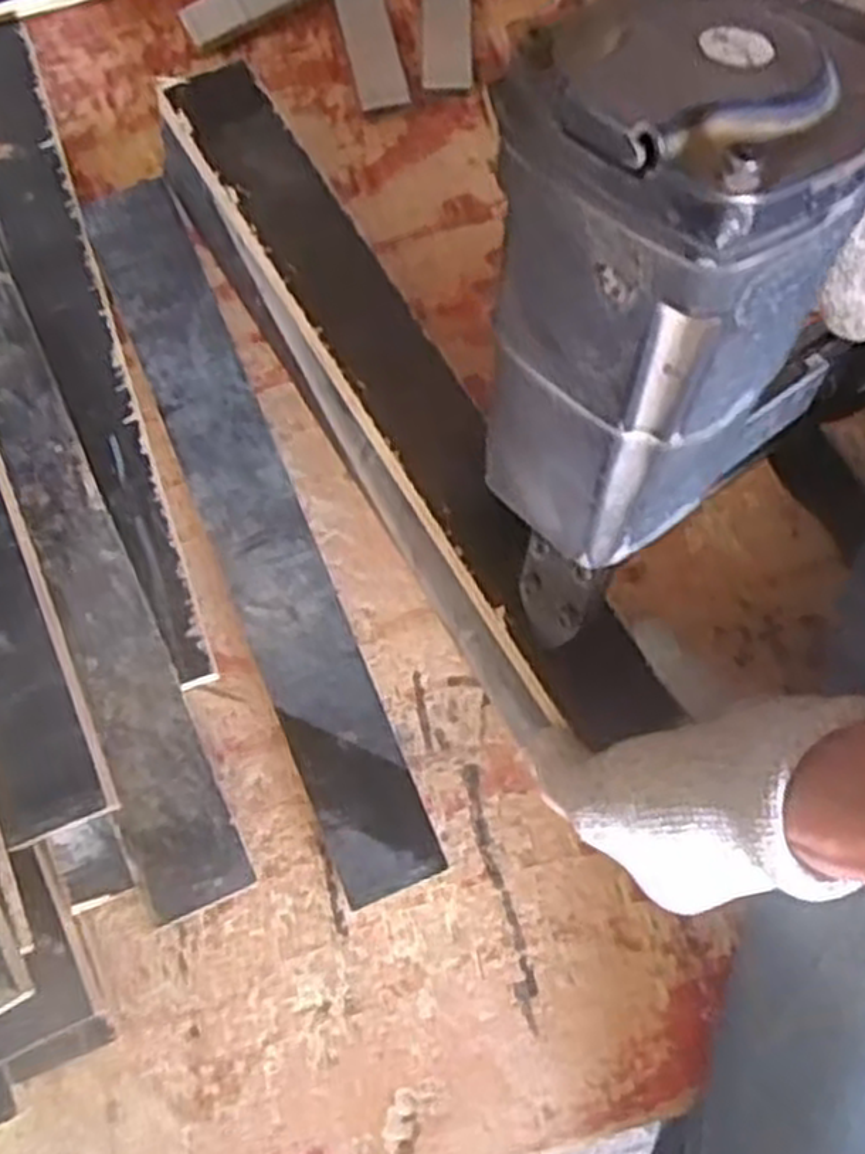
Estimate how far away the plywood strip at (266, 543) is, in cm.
49.2
